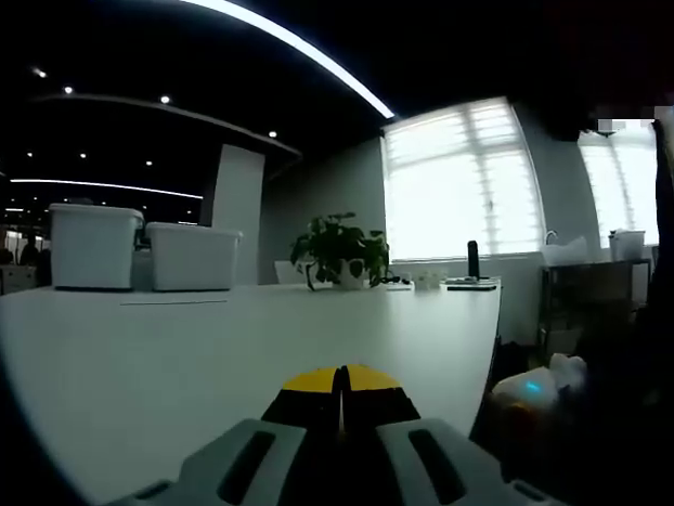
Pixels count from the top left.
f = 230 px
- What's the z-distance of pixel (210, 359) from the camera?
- roughly 16.8 cm
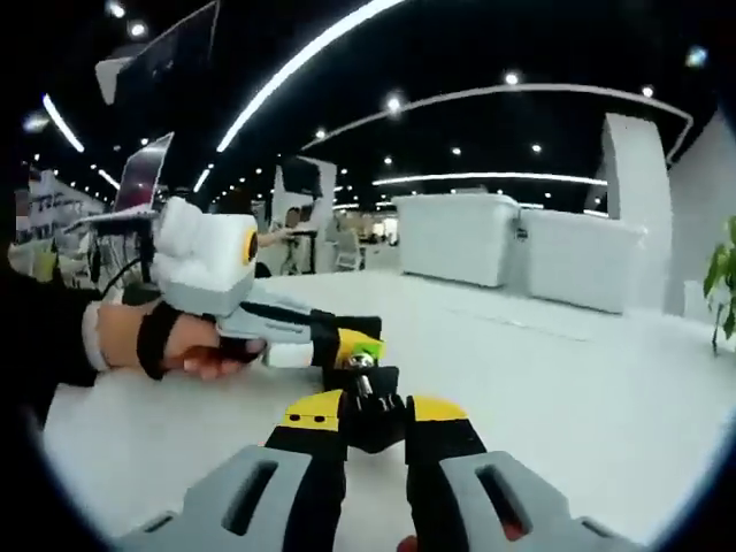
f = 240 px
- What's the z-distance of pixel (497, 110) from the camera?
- roughly 260.2 cm
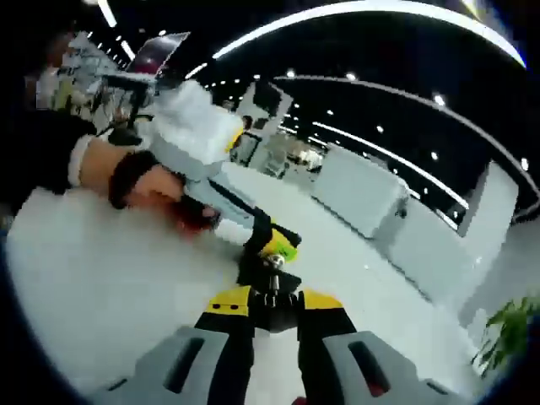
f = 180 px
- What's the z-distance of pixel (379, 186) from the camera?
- roughly 62.5 cm
